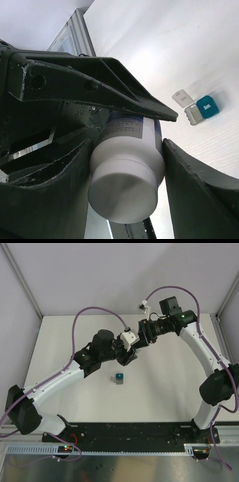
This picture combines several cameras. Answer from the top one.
- depth at the teal cube located at (207,106): 0.354 m
- direct distance the white bottle located at (125,170)–the teal cube located at (207,106): 0.305 m
- the white bottle located at (125,170) depth estimate: 0.100 m
